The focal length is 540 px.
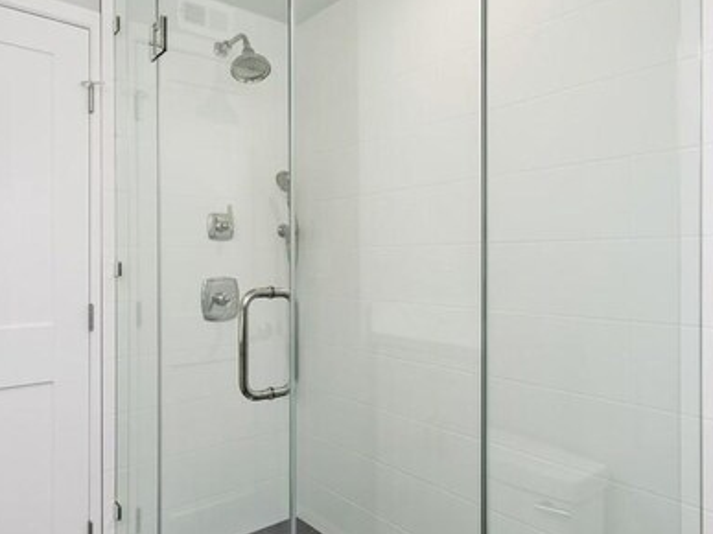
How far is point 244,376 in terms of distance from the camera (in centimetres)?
148

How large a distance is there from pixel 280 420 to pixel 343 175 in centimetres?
66

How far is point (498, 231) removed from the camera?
3.96ft

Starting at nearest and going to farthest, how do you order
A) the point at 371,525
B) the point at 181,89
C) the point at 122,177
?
the point at 371,525
the point at 181,89
the point at 122,177

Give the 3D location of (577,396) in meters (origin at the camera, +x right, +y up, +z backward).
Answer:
(0.54, -0.31, -1.32)

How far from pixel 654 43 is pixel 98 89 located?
1.89 meters

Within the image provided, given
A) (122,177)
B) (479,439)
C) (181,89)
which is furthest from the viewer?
(122,177)

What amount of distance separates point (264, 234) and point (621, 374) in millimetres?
959

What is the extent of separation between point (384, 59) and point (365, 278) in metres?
0.59

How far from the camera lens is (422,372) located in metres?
1.40

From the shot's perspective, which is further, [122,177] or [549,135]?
[122,177]

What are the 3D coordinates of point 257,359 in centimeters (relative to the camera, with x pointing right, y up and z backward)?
(-27, -25, -147)

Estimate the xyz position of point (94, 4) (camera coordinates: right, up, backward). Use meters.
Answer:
(-1.03, 1.03, -2.05)

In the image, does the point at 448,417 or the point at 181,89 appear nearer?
the point at 448,417

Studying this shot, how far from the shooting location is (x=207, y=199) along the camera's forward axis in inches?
66.0

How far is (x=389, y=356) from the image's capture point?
1443mm

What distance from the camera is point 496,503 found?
1147 millimetres

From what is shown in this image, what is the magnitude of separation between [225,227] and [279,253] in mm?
301

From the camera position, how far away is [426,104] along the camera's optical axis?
140 cm

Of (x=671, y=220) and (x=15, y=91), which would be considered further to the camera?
(x=15, y=91)

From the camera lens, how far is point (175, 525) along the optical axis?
181 centimetres

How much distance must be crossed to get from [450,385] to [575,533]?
0.44 metres

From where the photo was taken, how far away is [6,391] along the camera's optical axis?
1859 millimetres
